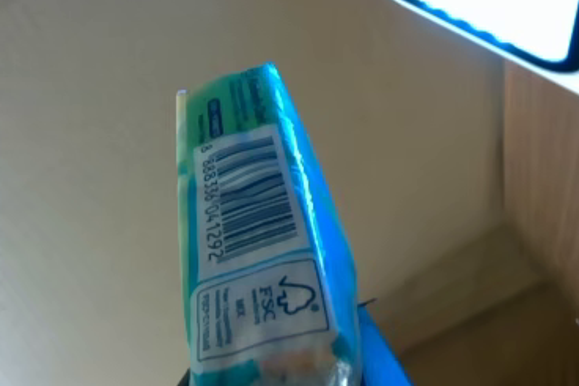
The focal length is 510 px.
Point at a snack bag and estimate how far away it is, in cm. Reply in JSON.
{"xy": [266, 259], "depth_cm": 7.3}
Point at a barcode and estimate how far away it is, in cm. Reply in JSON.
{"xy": [257, 211], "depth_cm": 7.9}
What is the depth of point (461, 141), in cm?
51.5
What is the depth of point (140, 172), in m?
0.324
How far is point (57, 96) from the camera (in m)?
0.252
